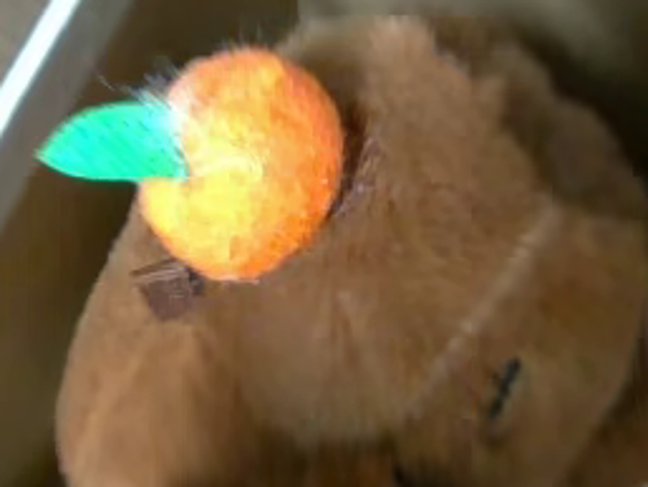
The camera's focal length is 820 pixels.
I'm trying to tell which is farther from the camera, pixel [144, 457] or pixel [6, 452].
I think pixel [6, 452].

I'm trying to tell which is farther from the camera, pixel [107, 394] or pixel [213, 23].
Pixel [213, 23] sits farther back.

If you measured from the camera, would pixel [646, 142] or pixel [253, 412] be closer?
Pixel [253, 412] sits closer.

